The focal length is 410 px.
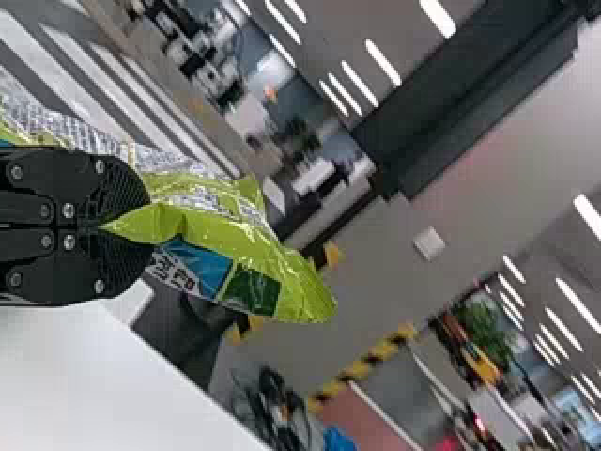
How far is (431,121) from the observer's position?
1.348m

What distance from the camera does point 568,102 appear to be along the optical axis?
2034 mm

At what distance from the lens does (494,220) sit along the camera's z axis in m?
2.149

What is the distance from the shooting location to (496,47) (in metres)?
1.313

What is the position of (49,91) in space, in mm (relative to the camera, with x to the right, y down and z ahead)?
(-1713, -919, 2667)

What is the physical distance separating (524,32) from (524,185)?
1.006 meters

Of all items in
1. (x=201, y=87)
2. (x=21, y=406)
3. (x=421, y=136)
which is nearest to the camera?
(x=21, y=406)

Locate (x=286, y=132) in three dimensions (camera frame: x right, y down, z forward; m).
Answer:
(-0.536, -3.372, 14.772)

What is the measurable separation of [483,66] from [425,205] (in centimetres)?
91.2

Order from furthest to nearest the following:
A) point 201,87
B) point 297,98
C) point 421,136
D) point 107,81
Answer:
point 297,98, point 201,87, point 107,81, point 421,136

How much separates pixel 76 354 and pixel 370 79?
7.730 metres

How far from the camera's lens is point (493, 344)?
10.261 metres

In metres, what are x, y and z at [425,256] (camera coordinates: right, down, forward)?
(0.652, 0.163, 2.185)

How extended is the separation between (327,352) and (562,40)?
1.759m

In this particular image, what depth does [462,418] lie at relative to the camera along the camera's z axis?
18.861 ft

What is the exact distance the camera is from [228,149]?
6624mm

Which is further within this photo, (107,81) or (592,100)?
(107,81)

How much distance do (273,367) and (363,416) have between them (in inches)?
42.09

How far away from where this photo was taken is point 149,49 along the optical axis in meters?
6.130

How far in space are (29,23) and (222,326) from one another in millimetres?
3381

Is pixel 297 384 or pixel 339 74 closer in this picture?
pixel 297 384

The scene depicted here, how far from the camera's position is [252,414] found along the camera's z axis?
1932 mm

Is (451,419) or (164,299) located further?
(451,419)
